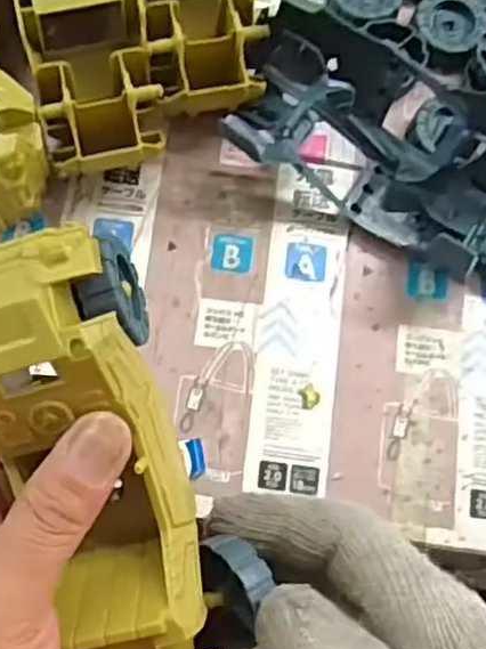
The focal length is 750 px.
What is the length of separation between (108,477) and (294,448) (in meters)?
0.141

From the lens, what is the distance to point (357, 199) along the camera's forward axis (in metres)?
0.379

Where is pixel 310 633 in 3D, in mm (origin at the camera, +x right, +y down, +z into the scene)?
(21, 96, 229)

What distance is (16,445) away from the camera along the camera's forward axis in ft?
0.748

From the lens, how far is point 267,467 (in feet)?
1.115

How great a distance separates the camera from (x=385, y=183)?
1.260ft

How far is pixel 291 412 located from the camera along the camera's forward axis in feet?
1.144

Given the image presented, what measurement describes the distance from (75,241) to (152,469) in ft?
0.243

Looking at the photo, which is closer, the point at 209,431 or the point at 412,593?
the point at 412,593

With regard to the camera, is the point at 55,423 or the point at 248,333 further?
the point at 248,333

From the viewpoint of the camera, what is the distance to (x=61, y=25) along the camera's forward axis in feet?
1.319

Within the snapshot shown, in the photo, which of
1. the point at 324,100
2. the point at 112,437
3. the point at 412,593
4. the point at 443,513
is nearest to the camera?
the point at 112,437

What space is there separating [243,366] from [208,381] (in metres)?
0.018

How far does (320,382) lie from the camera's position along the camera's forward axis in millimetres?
353

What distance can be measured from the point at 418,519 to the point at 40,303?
0.208m

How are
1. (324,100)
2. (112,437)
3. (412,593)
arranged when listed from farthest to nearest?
1. (324,100)
2. (412,593)
3. (112,437)

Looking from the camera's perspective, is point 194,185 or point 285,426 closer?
point 285,426

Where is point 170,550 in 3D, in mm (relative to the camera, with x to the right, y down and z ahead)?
(-23, 71, 229)

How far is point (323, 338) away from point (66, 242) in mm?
169

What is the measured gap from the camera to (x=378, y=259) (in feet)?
1.241

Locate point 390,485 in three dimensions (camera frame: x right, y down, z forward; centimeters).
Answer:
(6.7, 7.3, 34.1)

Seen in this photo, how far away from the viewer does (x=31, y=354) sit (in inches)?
8.30
